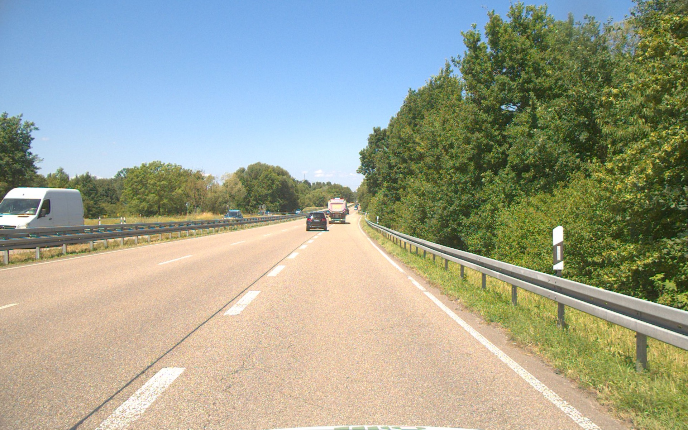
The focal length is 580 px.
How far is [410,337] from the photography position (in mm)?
7461

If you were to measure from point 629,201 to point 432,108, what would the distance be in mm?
28516

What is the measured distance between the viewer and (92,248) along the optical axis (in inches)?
989

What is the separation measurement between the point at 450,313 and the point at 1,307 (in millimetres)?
7386

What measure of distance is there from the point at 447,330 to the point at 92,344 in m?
4.45

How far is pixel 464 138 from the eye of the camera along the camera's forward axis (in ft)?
75.8

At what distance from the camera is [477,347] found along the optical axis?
6.85m

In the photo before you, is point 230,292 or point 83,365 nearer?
point 83,365

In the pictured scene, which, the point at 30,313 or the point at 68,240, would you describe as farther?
the point at 68,240

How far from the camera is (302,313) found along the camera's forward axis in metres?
9.15

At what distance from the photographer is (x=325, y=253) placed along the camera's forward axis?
23.1 m

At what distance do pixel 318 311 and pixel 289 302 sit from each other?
1127 millimetres

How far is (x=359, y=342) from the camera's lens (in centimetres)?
706

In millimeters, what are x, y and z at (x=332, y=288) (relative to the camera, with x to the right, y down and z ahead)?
(-368, 1565, 12266)

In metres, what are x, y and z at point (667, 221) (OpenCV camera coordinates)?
(5.29, 0.15, 9.64)

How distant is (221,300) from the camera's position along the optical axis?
10436mm

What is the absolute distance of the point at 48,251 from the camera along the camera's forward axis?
899 inches

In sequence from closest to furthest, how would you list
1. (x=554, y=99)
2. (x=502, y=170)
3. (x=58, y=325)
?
(x=58, y=325), (x=554, y=99), (x=502, y=170)

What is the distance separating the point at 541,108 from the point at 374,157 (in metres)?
48.8

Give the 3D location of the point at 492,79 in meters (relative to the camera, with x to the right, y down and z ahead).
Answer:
(5.75, -5.09, 23.32)

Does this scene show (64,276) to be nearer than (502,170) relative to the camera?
Yes

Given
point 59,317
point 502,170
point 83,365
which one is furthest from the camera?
point 502,170

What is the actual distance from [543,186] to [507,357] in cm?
1178
